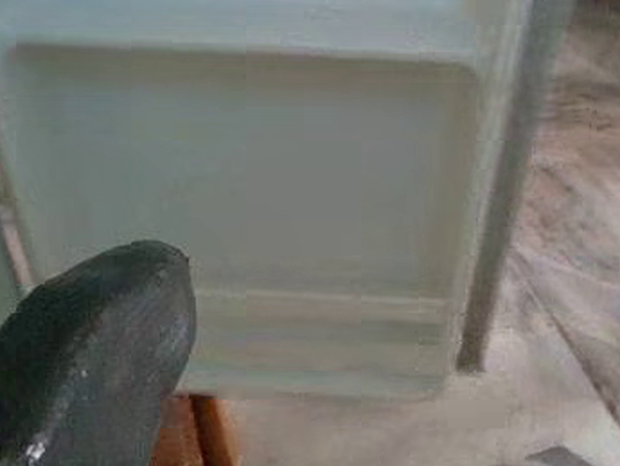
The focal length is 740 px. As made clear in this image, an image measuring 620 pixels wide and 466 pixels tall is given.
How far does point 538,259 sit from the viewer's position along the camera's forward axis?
1.29m

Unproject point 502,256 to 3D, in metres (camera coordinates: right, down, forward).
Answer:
(0.180, 0.022, 0.675)

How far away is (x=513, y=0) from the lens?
47.6 cm

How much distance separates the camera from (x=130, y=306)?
7.8cm

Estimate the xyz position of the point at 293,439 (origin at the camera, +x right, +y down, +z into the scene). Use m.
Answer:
(-0.021, 0.278, 0.993)

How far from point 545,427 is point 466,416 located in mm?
112

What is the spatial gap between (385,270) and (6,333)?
0.56 meters

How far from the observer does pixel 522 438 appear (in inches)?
39.10

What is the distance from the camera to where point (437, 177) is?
0.56 m

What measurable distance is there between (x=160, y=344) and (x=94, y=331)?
17 mm

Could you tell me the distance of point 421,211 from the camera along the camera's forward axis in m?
0.58

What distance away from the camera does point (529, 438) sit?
99.3cm

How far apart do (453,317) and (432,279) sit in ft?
0.14

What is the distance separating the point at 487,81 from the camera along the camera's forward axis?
506 mm

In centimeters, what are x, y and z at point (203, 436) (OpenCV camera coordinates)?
(-12.9, 25.0, 91.9)

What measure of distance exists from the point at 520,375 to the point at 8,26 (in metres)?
0.85

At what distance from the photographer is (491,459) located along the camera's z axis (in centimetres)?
96.8
